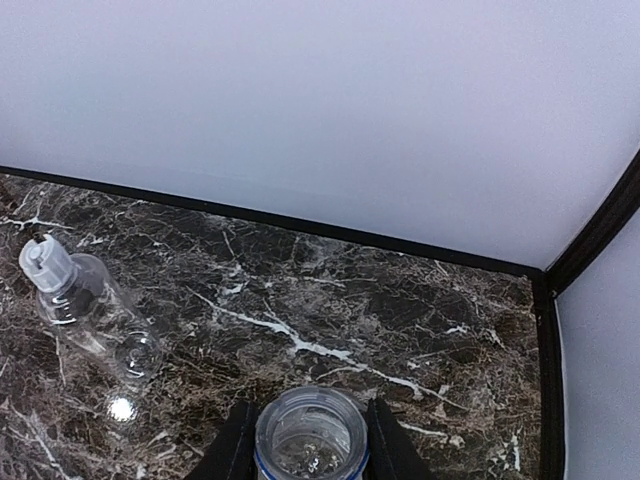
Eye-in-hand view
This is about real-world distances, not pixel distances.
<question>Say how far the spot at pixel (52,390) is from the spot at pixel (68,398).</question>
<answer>1in</answer>
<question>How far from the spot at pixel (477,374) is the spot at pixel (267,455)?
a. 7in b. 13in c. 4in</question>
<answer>b. 13in</answer>
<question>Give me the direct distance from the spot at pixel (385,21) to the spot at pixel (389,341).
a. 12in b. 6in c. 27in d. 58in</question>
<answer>a. 12in</answer>
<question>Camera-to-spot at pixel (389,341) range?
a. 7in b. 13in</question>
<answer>b. 13in</answer>
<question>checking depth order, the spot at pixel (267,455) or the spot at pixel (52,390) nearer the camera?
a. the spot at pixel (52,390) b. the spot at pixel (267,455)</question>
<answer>b. the spot at pixel (267,455)</answer>
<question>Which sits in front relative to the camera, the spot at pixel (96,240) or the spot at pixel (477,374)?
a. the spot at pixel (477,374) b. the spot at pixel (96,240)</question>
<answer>a. the spot at pixel (477,374)</answer>
